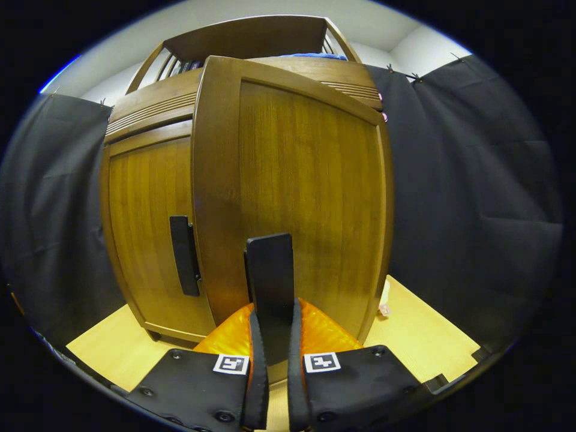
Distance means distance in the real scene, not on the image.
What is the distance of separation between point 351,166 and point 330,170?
4.0 cm

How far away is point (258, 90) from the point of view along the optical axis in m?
0.149

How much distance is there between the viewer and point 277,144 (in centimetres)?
17.2

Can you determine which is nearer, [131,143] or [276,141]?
[276,141]

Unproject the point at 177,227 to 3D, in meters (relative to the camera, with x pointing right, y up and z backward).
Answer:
(-0.167, -0.020, -0.257)

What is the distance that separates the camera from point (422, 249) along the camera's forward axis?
2.766 feet

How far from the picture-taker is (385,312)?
519mm

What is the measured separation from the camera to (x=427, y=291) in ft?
2.652

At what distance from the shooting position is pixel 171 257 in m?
0.297

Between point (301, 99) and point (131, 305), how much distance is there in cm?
58.3

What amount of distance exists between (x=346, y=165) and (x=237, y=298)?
21.3 cm

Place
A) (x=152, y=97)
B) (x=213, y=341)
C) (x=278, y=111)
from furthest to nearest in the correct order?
(x=152, y=97) → (x=278, y=111) → (x=213, y=341)

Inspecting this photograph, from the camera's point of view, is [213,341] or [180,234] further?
[180,234]

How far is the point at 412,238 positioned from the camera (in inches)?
33.95

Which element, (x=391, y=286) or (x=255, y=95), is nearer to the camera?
(x=255, y=95)

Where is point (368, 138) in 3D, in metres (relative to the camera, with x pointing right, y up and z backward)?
(0.122, 0.131, -0.249)

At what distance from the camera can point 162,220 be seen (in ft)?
0.946

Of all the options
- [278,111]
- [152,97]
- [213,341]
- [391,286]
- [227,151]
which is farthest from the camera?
[391,286]

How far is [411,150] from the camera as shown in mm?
809

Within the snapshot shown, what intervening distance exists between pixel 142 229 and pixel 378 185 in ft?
1.395

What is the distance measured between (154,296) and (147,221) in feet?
0.628

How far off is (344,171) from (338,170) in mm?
12

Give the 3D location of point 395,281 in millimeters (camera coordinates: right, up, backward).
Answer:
(569, -381, -836)
